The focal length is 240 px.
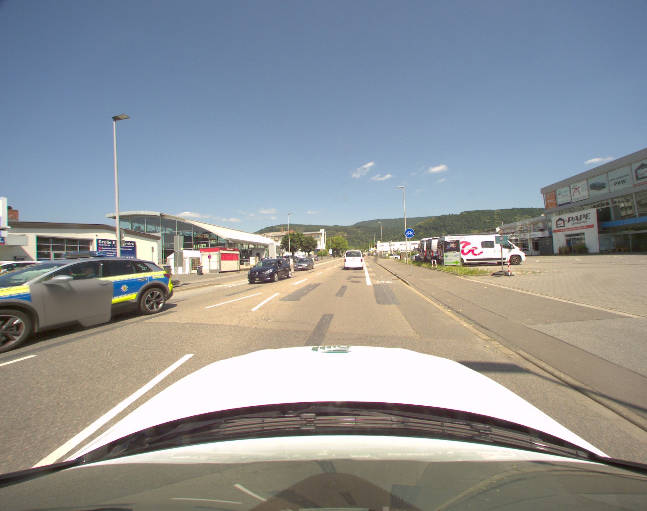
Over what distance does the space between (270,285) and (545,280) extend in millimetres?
12283

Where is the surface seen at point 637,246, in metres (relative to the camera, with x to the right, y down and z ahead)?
(35.53, -0.88, 27.75)

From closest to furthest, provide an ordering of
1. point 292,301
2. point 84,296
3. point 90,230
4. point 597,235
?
point 84,296
point 292,301
point 90,230
point 597,235

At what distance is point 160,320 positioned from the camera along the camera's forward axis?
609cm

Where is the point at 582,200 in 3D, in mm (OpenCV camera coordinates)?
(34542, -7186, 32874)

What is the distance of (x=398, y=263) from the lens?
31469 millimetres

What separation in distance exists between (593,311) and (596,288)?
3.44 m

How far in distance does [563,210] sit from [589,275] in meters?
40.2

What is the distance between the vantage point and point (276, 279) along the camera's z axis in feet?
48.3

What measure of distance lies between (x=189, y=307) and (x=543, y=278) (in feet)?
45.3

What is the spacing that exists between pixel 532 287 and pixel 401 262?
24522mm

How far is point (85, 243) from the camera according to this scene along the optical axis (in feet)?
81.8

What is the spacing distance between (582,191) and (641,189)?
7122 mm

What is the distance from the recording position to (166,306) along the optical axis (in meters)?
7.08

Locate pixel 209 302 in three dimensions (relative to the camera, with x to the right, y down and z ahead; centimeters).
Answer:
(-413, 168, 846)

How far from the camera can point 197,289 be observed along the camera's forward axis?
14.1 metres

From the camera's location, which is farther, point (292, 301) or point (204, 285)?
point (204, 285)

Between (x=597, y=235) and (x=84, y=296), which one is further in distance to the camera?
(x=597, y=235)

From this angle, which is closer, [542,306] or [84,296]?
[84,296]

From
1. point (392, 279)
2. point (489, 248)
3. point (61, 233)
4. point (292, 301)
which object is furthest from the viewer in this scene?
point (61, 233)

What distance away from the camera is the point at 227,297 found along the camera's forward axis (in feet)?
31.3

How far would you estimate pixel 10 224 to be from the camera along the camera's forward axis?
9666 mm

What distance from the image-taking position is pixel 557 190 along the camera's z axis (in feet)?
121
